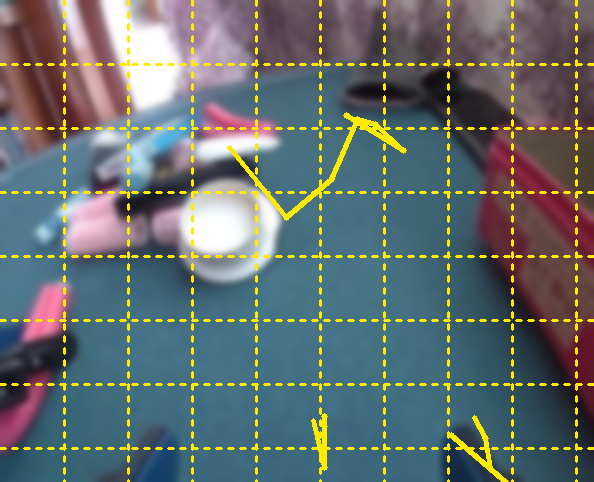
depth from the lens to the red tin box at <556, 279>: 15.0cm.
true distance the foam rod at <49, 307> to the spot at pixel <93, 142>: 27.6cm.
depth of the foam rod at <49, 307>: 23.0cm.
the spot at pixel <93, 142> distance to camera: 44.1cm.
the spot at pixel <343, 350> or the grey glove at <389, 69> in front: The spot at pixel <343, 350>.
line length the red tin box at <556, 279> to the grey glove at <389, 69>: 37.2cm.
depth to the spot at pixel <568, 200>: 13.8cm.
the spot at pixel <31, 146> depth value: 126.6cm.
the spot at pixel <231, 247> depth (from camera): 24.0cm.
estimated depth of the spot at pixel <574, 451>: 12.4cm.
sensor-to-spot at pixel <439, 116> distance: 38.8cm.
